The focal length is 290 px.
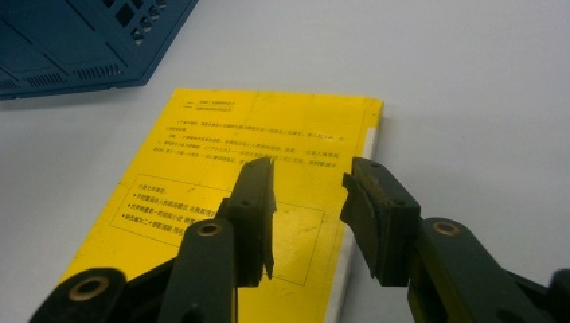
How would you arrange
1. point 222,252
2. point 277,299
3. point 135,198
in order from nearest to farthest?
point 222,252, point 277,299, point 135,198

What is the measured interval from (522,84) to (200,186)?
18.1 cm

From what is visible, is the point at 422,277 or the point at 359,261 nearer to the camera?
the point at 422,277

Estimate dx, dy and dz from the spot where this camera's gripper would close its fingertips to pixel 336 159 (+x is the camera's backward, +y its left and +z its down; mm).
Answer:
(-34, -17, -8)

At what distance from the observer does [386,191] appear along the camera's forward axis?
7.5 cm

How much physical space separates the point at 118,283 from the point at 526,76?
0.668 ft

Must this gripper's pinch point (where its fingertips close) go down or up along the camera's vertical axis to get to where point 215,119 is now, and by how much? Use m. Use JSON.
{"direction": "up", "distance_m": 0.033}

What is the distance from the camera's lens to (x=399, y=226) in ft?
0.229

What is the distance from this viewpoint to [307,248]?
0.127 meters

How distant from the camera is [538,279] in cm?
11.0

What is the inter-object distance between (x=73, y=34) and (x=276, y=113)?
0.647 ft

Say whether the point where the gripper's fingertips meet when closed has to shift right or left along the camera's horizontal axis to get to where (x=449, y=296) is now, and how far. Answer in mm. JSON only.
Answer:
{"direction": "right", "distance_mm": 21}

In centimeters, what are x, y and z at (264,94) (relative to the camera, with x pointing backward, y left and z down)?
(-18.3, 1.3, -4.2)

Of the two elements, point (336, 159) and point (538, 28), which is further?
point (538, 28)

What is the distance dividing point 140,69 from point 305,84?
0.533 ft

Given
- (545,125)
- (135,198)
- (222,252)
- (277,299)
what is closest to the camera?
(222,252)

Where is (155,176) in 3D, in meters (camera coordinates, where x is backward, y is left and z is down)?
(-0.173, 0.077, 0.009)

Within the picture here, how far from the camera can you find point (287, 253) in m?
0.128

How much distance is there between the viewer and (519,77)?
158mm

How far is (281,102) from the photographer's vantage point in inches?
6.92

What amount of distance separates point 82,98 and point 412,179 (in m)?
0.318

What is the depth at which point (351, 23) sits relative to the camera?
22.8 cm

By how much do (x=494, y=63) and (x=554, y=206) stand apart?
0.292 ft

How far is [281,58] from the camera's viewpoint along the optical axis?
0.230 metres

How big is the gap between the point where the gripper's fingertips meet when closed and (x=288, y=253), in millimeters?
38

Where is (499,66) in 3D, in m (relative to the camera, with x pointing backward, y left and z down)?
(-0.165, -0.123, -0.054)

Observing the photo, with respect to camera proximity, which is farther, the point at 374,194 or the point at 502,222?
the point at 502,222
